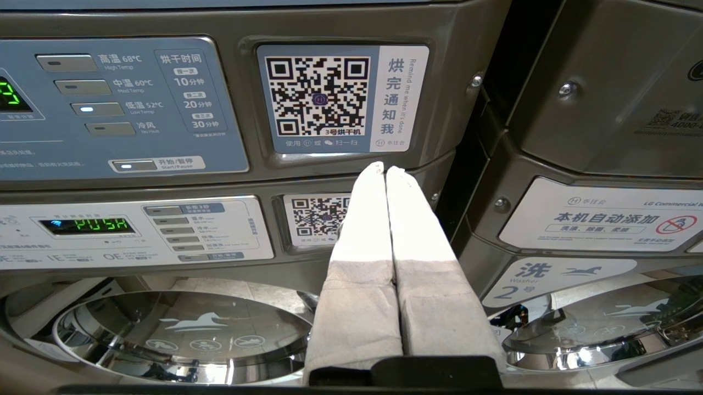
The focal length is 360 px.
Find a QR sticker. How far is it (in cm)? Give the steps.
Location: (318, 84)
Edges: (271, 96), (367, 96)
Size in pixels = 367 − 271 = 96 px
True size ≈ 6.1 cm
Distance from the camera = focal length × true size ÷ size in pixels = 360 × 6.1 ÷ 96 = 22.9 cm
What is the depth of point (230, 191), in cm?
28.5
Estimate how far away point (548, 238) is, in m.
0.371
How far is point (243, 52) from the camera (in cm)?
20.0
